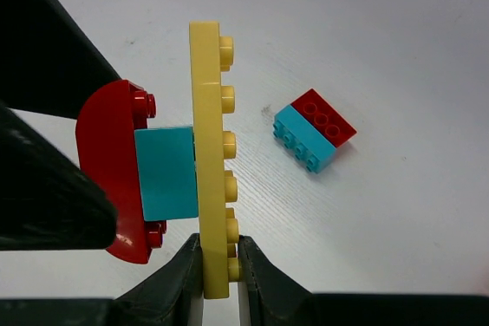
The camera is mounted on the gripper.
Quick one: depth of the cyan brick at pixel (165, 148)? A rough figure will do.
4 in
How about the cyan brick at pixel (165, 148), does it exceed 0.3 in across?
yes
